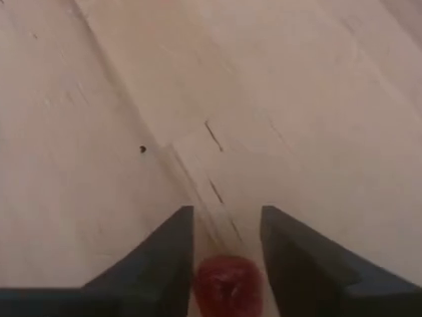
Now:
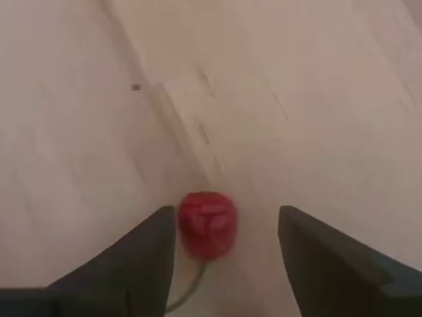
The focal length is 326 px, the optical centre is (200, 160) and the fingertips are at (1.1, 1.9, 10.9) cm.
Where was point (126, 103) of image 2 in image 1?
[135, 167]
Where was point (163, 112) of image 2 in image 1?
[173, 173]
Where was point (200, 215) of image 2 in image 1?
[219, 282]
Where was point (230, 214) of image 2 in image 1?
[251, 281]
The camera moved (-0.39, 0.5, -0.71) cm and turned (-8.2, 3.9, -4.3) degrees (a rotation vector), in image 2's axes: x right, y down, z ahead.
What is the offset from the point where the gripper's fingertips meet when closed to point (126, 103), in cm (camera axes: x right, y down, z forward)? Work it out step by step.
Match in image 1: (135, 167)
Lens distortion: small
Corrected for the turn = (135, 167) rotated by (8.2, -3.9, 4.3) degrees = (112, 114)
Parallax in x = 112 - 126 = -14 px
Pixels from centre = 112 - 200 = -88 px
Depth = (focal length * move right - pixels from centre * move ahead) / parallax = (326 * (-0.39) - (-88) * (-0.71)) / (-14) = (-127.14 - 62.48) / (-14) = -189.62 / (-14) = 13.5 cm
Right of the camera = (x - centre x) * depth / focal length = (126 - 200) * 13.5 / 326 = -3.1 cm
Down from the camera = (y - centre y) * depth / focal length = (103 - 160) * 13.5 / 326 = -2.4 cm
Offset = (right, down, depth) - fingertips = (-3.1, -2.4, 13.5) - (1.1, 1.9, 10.9) = (-4.2, -4.3, 2.6) cm
Between the fingers? no
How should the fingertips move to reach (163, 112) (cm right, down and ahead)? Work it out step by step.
Match in image 1: (173, 173)
Lens distortion: small
Corrected for the turn = (173, 173) rotated by (8.2, -3.9, 4.3) degrees = (151, 123)
Parallax in x = 151 - 163 = -12 px
Pixels from centre = 151 - 200 = -49 px
Depth = (focal length * move right - pixels from centre * move ahead) / parallax = (326 * (-0.39) - (-49) * (-0.71)) / (-12) = (-127.14 - 34.79) / (-12) = -161.93 / (-12) = 13.5 cm
Right of the camera = (x - centre x) * depth / focal length = (163 - 200) * 13.5 / 326 = -1.5 cm
Down from the camera = (y - centre y) * depth / focal length = (112 - 160) * 13.5 / 326 = -2.0 cm
Offset = (right, down, depth) - fingertips = (-1.5, -2.0, 13.5) - (1.1, 1.9, 10.9) = (-2.6, -3.9, 2.6) cm
Between the fingers? no
